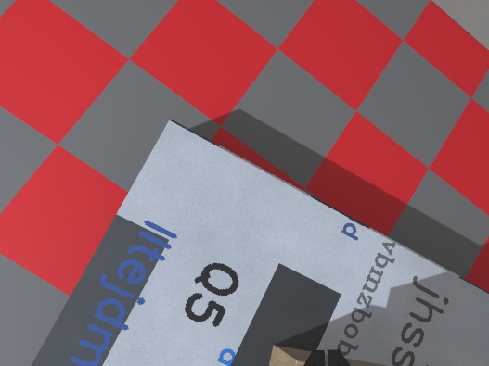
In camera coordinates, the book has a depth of 18.7 centimetres.
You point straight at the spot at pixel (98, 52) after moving 9.2 centimetres to the left and 8.9 centimetres up.
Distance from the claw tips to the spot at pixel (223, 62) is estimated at 13.7 centimetres.
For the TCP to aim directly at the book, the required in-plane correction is 3.1 centimetres to the left and 0.4 centimetres up.
